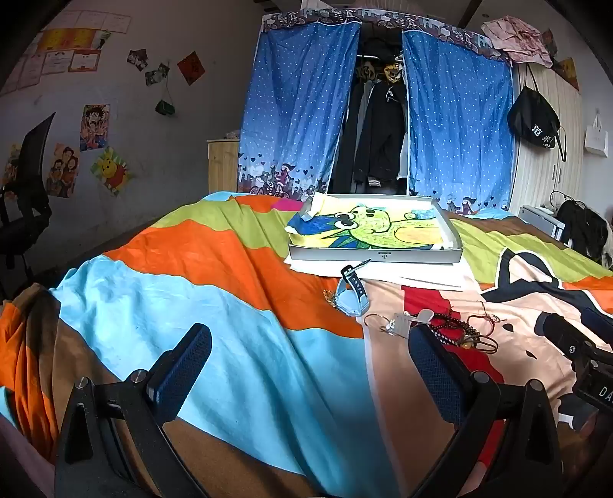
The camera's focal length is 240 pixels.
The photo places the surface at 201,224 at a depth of 0.507 m.
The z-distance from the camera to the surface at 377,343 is 0.272 m.
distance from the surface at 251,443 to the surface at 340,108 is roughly 1.311 m
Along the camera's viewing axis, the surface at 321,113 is 1.085 m out.
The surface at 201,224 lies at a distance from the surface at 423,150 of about 1.092 m.
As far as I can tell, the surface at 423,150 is 1.016 m from the camera.
